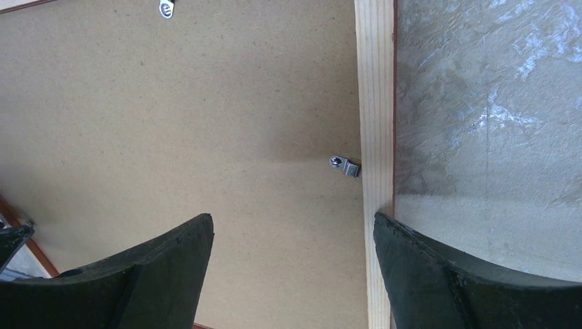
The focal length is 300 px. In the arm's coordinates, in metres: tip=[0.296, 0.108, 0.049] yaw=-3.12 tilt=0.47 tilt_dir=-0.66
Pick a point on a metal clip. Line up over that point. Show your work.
Metal clip: at (340, 162)
Going straight down, the gripper lands at: (314, 185)
Error right in the image ~ 0.014 m
Error up in the image ~ 0.019 m
Image right, in the arm's axes = (cos(yaw), sin(yaw)) = (cos(-3.12), sin(-3.12)) = (-1.000, -0.022)
Image up, in the arm's axes = (-sin(yaw), cos(yaw)) = (0.022, -1.000)
Move = error right * image right + error up * image up = 0.014 * (-1.000, -0.022) + 0.019 * (0.022, -1.000) = (-0.014, -0.019) m
Target = tip + move = (0.296, 0.108) + (-0.014, -0.019) = (0.282, 0.089) m
Length of the move = sqrt((-0.014)**2 + (-0.019)**2) = 0.024 m
Lined up already (within 0.02 m)? 0.024 >= 0.02, so no
